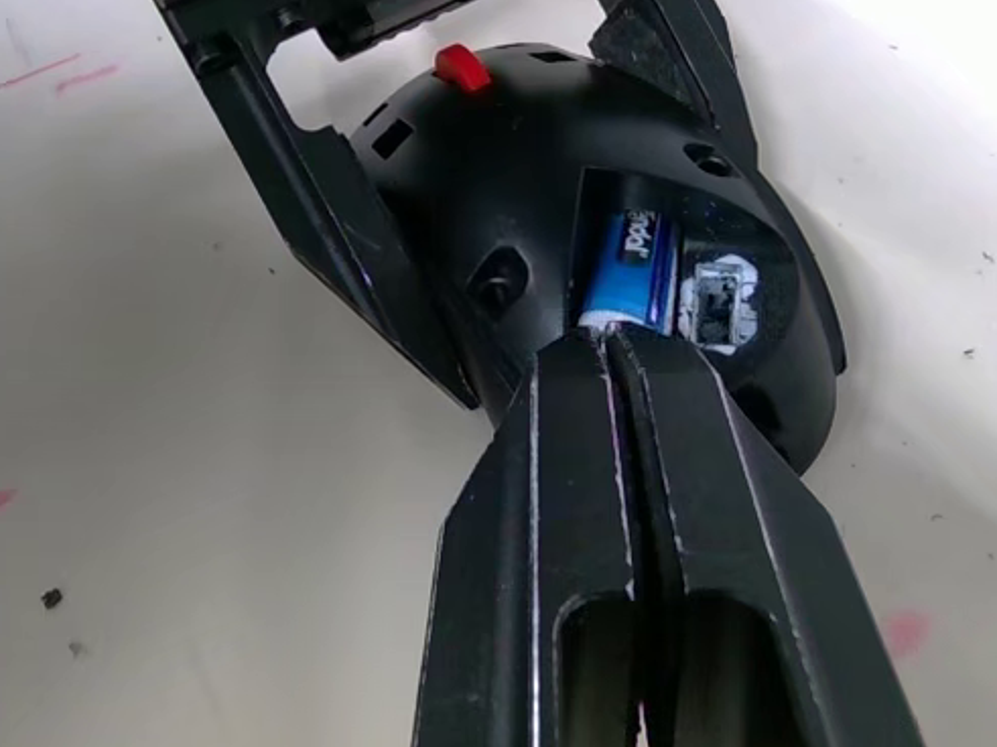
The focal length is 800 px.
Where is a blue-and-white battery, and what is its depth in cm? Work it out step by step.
Position in the image: (636, 283)
Edge pixels: (597, 267), (674, 275)
Size in pixels = sqrt((674 - 597)**2 + (275 - 267)**2) = 77 px
Actual size ~ 1.2 cm
Depth = focal length * actual size / size in pixels = 800 * 1.2 / 77 = 12.5 cm
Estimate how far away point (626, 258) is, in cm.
12.7
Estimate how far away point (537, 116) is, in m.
0.142
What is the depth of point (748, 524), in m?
0.062
